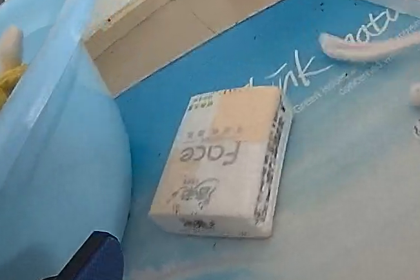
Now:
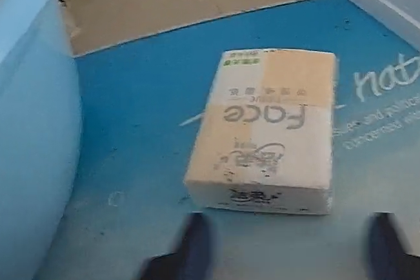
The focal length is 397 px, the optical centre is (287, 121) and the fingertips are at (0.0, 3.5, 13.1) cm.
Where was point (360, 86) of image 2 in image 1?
[342, 47]
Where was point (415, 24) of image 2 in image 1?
out of view
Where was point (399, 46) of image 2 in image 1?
[368, 7]
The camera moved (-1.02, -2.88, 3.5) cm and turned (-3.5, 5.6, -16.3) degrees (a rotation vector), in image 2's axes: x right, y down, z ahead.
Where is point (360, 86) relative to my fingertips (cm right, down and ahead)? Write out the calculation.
In image 1: (342, 47)
Lens distortion: small
With the camera's turn undone = (342, 47) rotated by (3.5, -5.6, 16.3) degrees = (326, 36)
Parallax in y = 36 - 86 = -50 px
Pixels from centre = 36 - 121 = -85 px
Depth = (focal length × move down - pixels from centre × move ahead) / parallax = (397 × (-2.88) - (-85) × 3.5) / (-50) = (-1143.36 - (-297.5)) / (-50) = -845.86 / (-50) = 16.9 cm
Right of the camera = (x - centre x) × depth / focal length = (360 - 287) × 16.9 / 397 = 3.1 cm
Down from the camera = (y - centre y) × depth / focal length = (86 - 121) × 16.9 / 397 = -1.5 cm
Offset = (right, down, depth) - fingertips = (3.1, -1.5, 16.9) - (0.0, 3.5, 13.1) = (3.1, -5.0, 3.8) cm
If I closed now, would that point be between the fingertips? no
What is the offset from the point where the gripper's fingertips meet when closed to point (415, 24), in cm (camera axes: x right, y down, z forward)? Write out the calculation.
In image 1: out of view, so can't triangulate
Estimated depth ≈ 16.9 cm
Right of the camera ≈ 5.8 cm
Down from the camera ≈ -4.4 cm
Offset = (right, down, depth) - fingertips = (5.8, -4.4, 16.9) - (0.0, 3.5, 13.1) = (5.8, -7.9, 3.8) cm
If I closed now, would that point be between the fingertips? no
